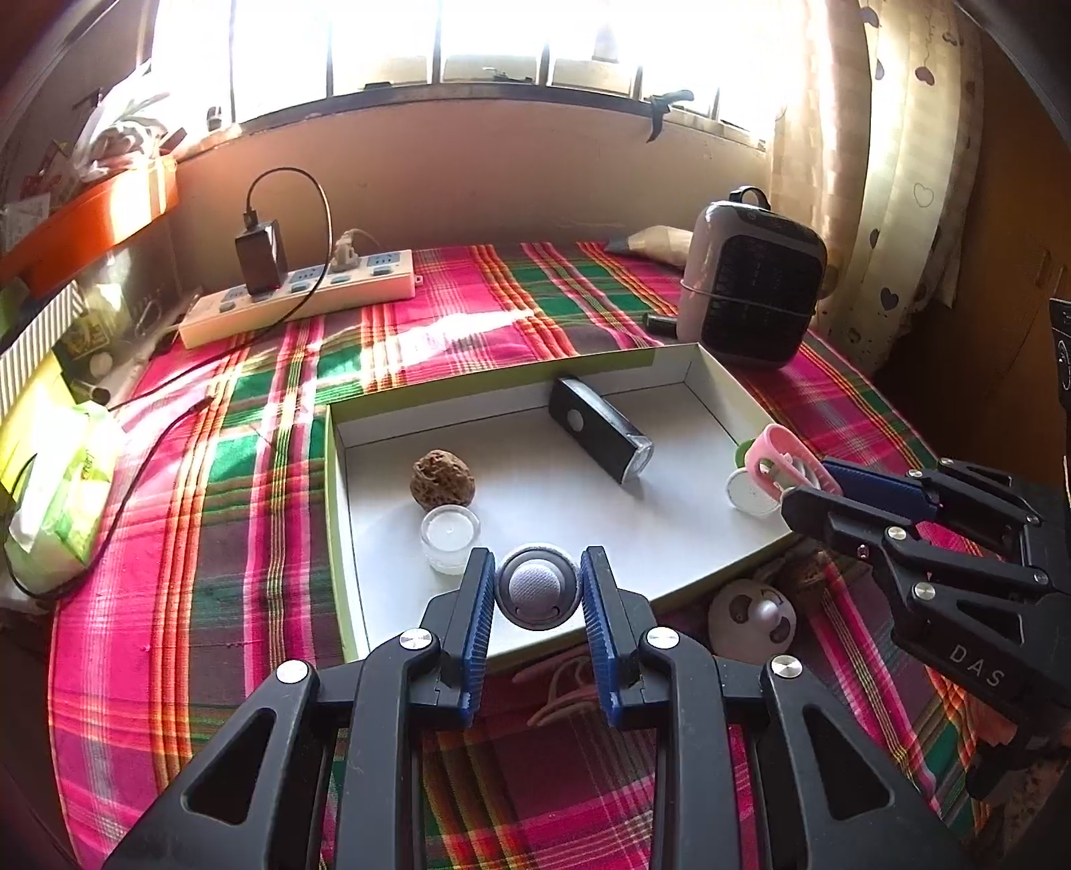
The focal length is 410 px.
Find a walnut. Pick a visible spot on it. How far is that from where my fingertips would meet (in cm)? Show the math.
Where the fingertips would meet: at (534, 562), depth: about 13.1 cm
Walnut: at (440, 478), depth: about 18.3 cm
Forward = object depth - fingertip depth = 18.3 - 13.1 = 5.2 cm
Right of the fingertips: about -4.3 cm
Down from the fingertips: about -2.4 cm
Distance = sqrt(forward^2 + right^2 + down^2) = sqrt(5.2^2 + (-4.3)^2 + (-2.4)^2) = 7.2 cm
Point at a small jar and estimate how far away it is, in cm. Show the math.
Pixel: (452, 527)
Edge pixels: (433, 568), (459, 505)
Span in the image = sqrt((459 - 433)^2 + (568 - 505)^2) = 68 px
True span: about 3.0 cm
Depth = focal length * true span / span in the image = 410 * 3.0 / 68 = 18.1 cm
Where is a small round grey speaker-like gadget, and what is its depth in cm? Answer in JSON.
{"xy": [537, 584], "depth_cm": 9.7}
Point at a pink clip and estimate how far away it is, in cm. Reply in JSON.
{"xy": [768, 460], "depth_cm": 14.4}
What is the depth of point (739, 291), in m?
0.261
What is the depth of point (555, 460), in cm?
22.7
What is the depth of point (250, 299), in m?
0.309
